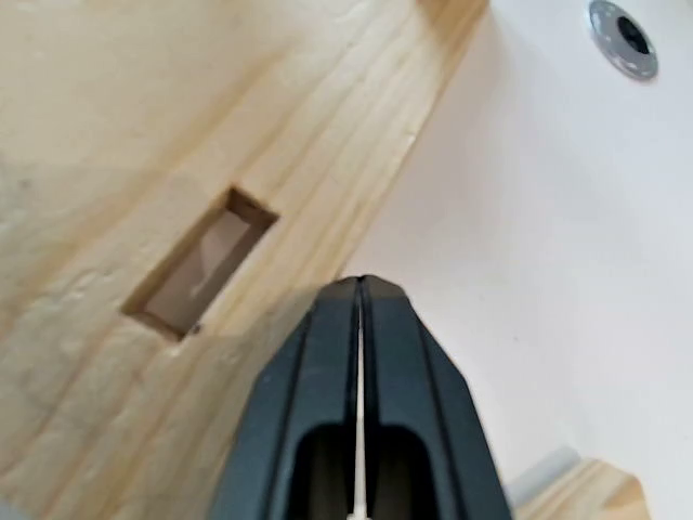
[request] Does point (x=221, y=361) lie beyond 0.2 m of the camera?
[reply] Nope
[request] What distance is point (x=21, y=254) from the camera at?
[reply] About 0.072 m.
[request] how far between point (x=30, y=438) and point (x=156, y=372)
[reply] Straight line: 0.026 m.
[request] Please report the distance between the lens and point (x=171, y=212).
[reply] 0.084 m, roughly.
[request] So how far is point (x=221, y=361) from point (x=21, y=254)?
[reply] roughly 0.049 m
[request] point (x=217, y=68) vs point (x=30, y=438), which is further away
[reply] Point (x=217, y=68) is the more distant one.
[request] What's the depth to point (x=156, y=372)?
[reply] That's 0.076 m.
